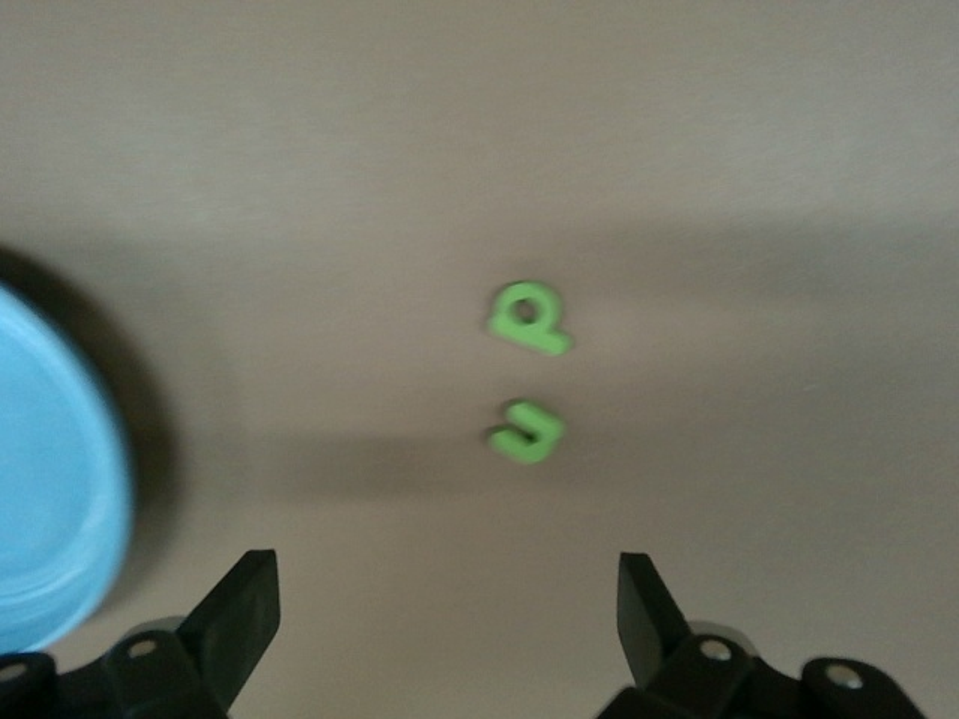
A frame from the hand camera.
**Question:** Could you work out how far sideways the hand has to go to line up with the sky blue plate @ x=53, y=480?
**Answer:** 184 mm left

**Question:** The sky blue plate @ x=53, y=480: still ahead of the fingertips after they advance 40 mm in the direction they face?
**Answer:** yes

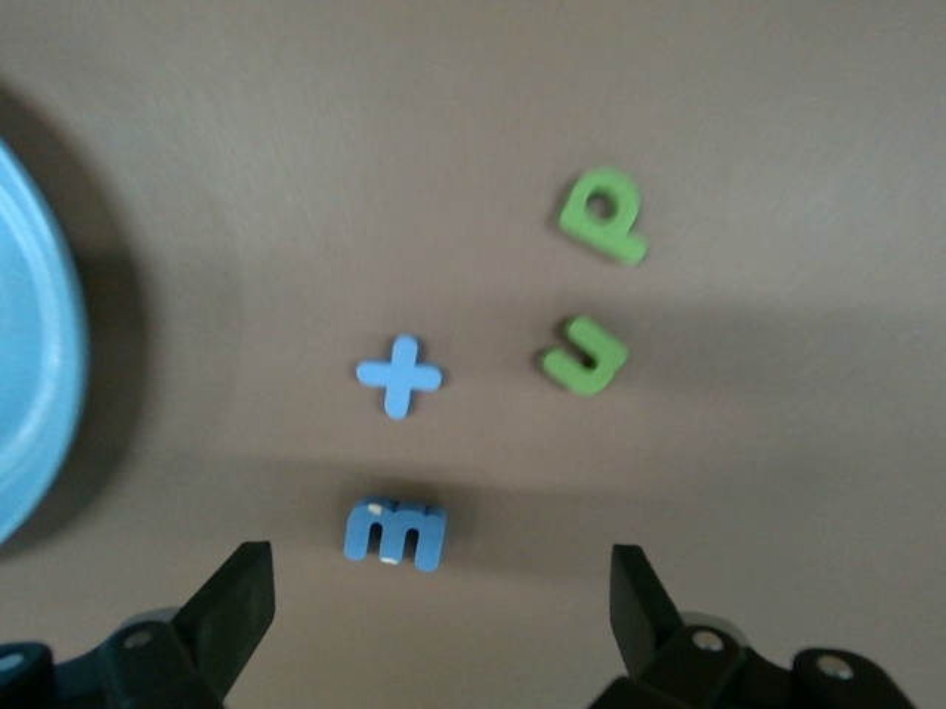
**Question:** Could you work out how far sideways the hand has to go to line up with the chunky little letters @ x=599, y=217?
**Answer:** 53 mm right

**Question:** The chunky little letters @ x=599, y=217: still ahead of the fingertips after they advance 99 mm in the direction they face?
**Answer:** no

